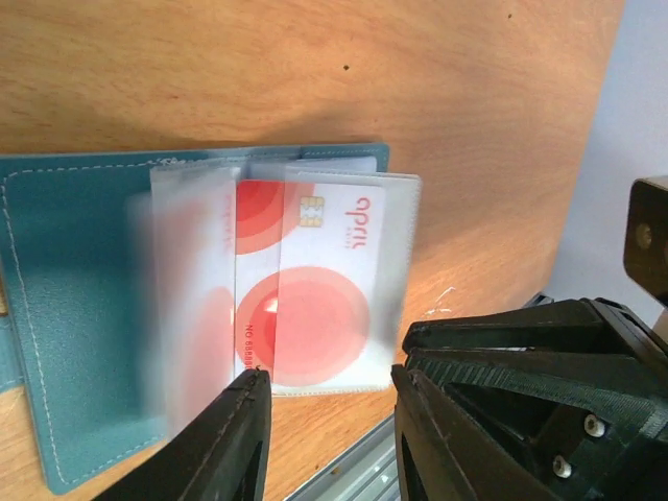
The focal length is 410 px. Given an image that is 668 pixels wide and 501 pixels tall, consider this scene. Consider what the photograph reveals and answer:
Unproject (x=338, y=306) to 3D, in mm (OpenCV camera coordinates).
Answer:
(3, 23, 163)

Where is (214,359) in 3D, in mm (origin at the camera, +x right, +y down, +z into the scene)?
(-43, 41, 151)

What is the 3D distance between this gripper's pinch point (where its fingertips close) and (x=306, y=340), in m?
0.07

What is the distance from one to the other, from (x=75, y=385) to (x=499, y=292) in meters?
0.40

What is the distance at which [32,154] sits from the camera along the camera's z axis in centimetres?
10.0

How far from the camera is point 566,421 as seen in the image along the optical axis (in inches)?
5.78

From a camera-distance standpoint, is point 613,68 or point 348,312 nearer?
point 348,312

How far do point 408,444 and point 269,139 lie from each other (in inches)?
4.48

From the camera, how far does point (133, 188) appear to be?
0.393 feet

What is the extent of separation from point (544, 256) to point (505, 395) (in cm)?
42.3

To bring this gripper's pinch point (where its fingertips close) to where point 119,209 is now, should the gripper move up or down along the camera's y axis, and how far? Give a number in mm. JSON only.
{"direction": "up", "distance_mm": 45}

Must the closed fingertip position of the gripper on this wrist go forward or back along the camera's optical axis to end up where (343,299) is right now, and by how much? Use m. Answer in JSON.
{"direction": "forward", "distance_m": 0.067}

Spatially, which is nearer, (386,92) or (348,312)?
(348,312)

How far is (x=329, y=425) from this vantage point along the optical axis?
0.24 meters

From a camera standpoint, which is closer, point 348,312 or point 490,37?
point 348,312

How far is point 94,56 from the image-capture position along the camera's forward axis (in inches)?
4.12

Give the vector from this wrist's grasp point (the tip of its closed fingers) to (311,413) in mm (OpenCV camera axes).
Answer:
(-11, 59, 131)

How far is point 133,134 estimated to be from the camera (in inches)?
4.61

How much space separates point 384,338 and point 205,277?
0.08 meters

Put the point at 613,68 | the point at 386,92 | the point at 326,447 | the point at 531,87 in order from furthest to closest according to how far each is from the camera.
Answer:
the point at 613,68
the point at 531,87
the point at 326,447
the point at 386,92

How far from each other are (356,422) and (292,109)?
0.20 m

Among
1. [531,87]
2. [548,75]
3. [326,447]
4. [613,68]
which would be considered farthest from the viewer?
[613,68]

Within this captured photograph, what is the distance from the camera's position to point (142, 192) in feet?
0.40

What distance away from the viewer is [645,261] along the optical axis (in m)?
0.16

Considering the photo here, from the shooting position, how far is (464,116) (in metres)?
0.27

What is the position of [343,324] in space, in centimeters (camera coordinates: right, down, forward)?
(0.5, 3.1, 16.6)
